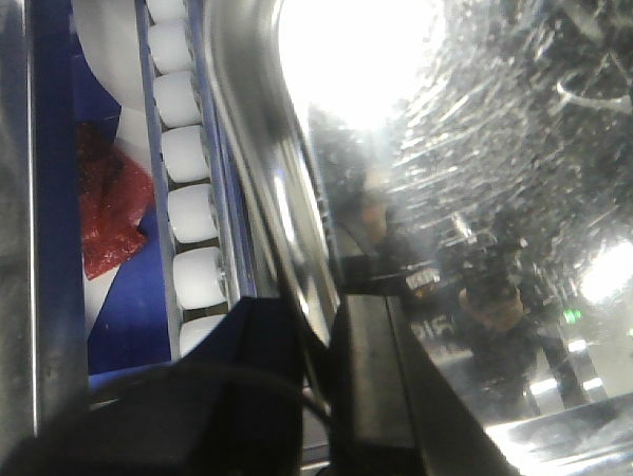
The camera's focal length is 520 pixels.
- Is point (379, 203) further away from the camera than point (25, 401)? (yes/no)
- no
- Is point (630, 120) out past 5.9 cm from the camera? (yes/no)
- yes
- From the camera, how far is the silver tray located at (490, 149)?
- roughly 13.1 cm
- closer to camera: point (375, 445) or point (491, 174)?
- point (375, 445)
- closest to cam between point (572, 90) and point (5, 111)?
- point (572, 90)
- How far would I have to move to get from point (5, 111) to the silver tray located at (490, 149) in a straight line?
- roughly 21.0 cm
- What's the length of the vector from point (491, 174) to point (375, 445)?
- roughly 8.6 cm
